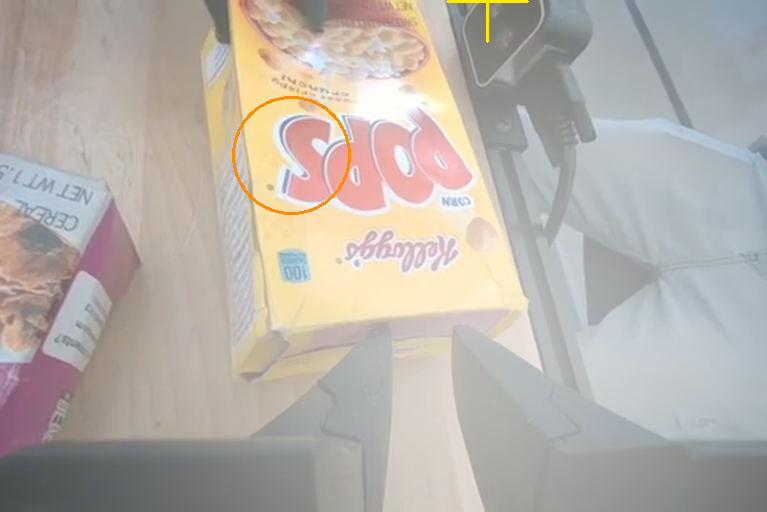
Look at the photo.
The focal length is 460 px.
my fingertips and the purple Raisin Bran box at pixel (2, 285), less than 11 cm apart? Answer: yep
